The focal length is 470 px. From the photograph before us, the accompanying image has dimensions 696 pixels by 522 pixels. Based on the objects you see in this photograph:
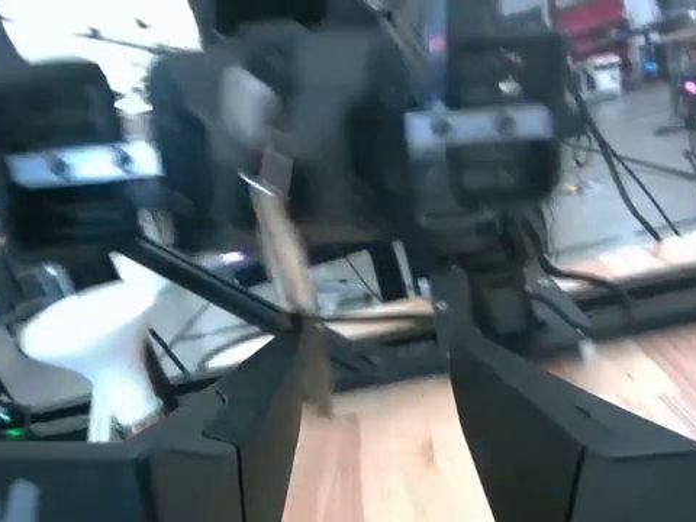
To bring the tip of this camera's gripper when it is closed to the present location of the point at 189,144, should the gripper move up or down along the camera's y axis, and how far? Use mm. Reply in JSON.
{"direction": "up", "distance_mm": 53}

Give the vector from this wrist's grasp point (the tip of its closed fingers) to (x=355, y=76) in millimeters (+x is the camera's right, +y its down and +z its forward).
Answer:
(-5, -71, 23)

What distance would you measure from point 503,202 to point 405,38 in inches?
2.44

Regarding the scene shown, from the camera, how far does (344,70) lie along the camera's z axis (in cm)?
13.2

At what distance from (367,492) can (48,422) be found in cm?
40.8

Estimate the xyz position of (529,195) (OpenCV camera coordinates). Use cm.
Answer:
(6.1, -2.2, 16.1)

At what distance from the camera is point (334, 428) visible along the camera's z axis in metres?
0.398

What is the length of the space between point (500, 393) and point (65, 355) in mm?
305

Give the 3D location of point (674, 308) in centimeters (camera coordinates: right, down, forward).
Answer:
(26.9, 3.9, 39.6)

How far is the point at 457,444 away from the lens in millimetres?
340

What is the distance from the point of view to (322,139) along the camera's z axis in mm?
129

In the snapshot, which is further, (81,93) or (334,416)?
(334,416)

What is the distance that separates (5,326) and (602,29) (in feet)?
16.949

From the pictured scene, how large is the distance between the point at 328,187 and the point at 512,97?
73 mm

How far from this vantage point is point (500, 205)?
162 mm

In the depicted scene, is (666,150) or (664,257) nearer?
(664,257)

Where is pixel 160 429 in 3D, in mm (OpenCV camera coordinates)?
(-25, 22, 61)

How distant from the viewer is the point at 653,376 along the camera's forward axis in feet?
1.146

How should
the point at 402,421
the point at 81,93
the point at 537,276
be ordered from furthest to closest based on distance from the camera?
the point at 537,276 > the point at 402,421 > the point at 81,93

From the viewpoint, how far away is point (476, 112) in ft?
0.518

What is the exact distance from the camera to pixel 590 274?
45.9cm

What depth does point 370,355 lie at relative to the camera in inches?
17.14

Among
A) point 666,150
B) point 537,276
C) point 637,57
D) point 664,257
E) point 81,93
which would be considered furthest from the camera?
point 637,57

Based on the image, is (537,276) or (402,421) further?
(537,276)

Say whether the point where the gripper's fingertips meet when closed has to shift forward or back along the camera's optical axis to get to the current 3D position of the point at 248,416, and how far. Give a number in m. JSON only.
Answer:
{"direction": "back", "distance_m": 0.044}

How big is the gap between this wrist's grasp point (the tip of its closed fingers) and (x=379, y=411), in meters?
0.312
